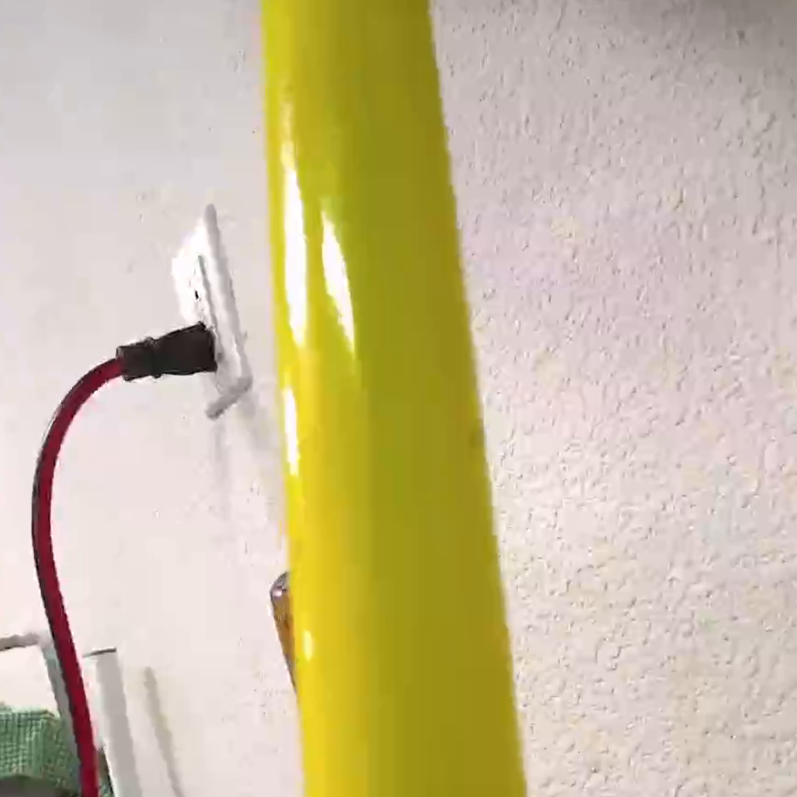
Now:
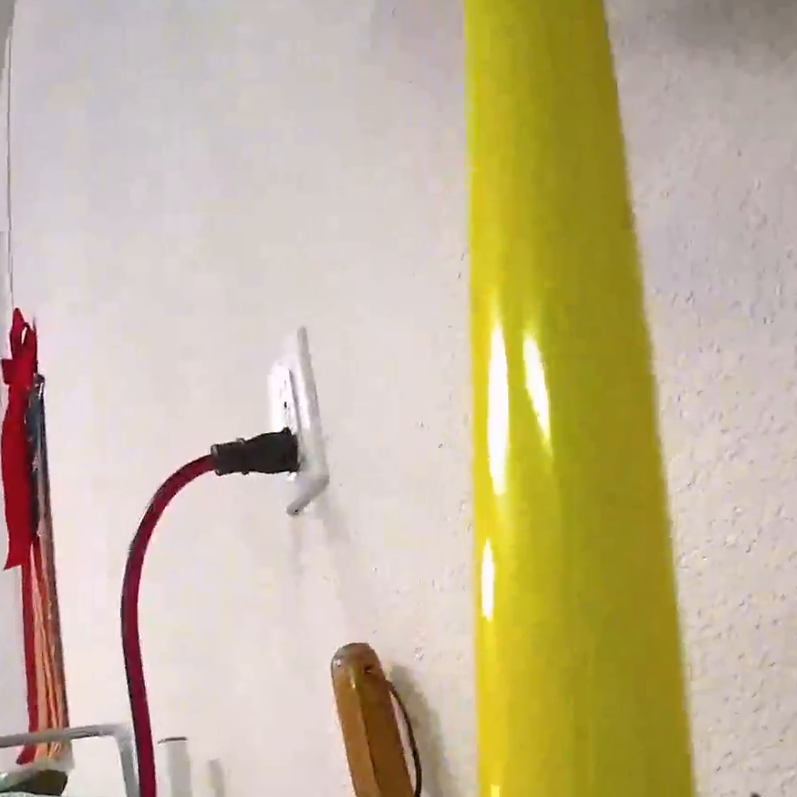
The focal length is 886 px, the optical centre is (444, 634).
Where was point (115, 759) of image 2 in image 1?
[41, 668]
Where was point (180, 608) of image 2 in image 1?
[96, 515]
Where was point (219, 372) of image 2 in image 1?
[122, 256]
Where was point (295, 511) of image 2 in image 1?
[215, 415]
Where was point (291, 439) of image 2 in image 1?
[205, 335]
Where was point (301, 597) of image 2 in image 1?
[227, 506]
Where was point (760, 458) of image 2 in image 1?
[761, 402]
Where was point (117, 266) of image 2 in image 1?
out of view
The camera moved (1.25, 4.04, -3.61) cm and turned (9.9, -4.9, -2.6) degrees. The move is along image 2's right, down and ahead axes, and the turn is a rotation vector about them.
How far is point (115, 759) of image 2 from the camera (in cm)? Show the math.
Same point in image 1: (41, 668)
Lens distortion: too large to triangulate
Depth ≈ 98.2 cm
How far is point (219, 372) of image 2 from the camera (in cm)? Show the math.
Same point in image 1: (122, 256)
Lens distortion: too large to triangulate
Depth ≈ 76.2 cm
